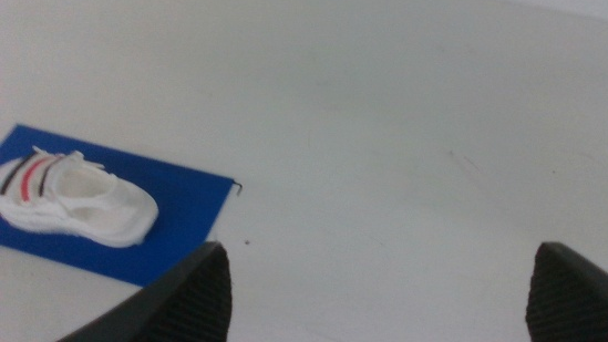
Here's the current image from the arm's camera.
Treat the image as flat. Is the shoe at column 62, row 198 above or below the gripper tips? In the image, the shoe at column 62, row 198 is above the gripper tips.
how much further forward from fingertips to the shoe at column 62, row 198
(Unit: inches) Approx. 8.3 in.
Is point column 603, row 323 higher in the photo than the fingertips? No.
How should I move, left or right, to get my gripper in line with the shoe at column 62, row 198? Hmm, left.
